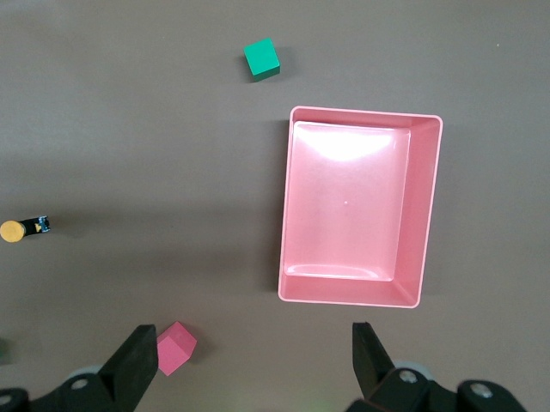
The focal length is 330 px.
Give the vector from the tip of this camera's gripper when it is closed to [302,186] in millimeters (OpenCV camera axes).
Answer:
(60, -99, 475)

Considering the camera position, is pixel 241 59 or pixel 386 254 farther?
pixel 386 254

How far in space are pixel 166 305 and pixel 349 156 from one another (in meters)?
0.47

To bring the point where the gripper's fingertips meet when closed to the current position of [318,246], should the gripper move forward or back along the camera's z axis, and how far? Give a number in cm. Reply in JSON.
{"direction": "forward", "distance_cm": 49.2}

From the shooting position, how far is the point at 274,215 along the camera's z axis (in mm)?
649

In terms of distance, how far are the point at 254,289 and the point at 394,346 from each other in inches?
12.32

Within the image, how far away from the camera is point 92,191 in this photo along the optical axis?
2.116 feet

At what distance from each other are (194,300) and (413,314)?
1.469 ft

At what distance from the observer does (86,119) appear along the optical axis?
2.051 feet

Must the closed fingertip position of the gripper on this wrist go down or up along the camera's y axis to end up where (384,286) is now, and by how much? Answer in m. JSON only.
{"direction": "down", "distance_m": 0.093}

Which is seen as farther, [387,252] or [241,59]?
[387,252]

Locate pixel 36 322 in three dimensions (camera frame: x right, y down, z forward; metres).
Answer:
(-0.501, 0.240, 0.686)

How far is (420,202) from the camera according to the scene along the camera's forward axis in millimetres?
575

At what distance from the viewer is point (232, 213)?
64.9 centimetres

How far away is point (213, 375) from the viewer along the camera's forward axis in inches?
27.54

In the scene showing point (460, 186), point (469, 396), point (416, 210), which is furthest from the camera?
point (460, 186)

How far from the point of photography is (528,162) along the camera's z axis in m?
0.63

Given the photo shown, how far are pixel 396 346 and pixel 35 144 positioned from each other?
0.82m

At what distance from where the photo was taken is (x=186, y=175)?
63.9cm

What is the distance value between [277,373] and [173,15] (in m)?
0.73

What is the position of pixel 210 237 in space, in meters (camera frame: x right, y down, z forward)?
(-0.130, 0.059, 0.656)

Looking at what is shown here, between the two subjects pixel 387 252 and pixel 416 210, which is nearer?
pixel 416 210

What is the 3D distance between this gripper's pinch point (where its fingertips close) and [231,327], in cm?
55.9

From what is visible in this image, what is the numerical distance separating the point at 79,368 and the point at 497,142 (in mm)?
962

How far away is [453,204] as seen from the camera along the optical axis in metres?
0.64

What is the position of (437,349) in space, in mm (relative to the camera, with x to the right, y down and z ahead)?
(334, 297, 686)

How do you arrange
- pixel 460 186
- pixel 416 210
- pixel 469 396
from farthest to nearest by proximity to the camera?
1. pixel 460 186
2. pixel 416 210
3. pixel 469 396
